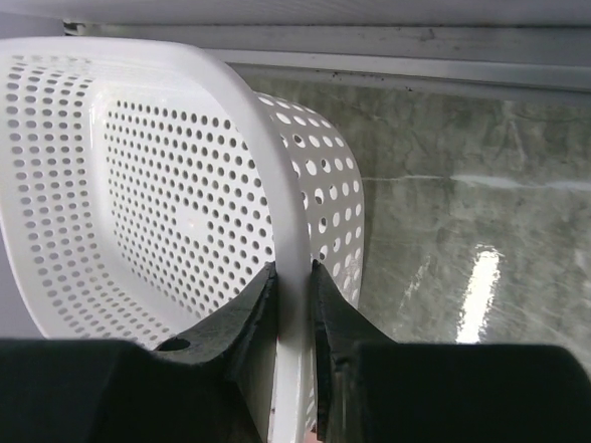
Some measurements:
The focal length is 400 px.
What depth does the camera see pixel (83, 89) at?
30.9 centimeters
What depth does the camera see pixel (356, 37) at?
22.2 centimeters
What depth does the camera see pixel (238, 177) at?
23.7 centimeters
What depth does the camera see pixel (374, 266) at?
24.0 centimeters
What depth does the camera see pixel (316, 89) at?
23.7 centimeters
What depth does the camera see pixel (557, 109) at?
16.7 centimeters
